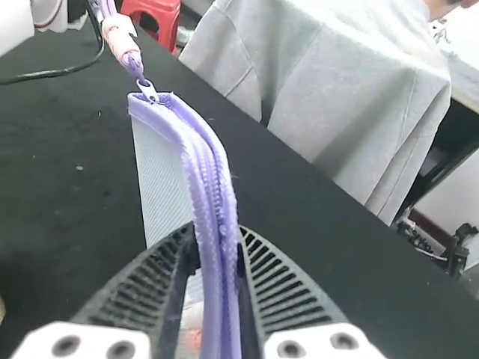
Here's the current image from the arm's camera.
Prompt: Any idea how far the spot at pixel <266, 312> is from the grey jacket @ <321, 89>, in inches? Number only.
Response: 22.7

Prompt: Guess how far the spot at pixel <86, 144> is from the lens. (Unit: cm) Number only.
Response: 47.5

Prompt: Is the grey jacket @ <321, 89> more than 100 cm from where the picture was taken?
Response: no

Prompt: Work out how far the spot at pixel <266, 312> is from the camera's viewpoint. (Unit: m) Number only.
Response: 0.090

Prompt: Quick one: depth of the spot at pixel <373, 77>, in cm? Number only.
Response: 58.7

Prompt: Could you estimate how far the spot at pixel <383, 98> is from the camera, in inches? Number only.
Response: 23.9

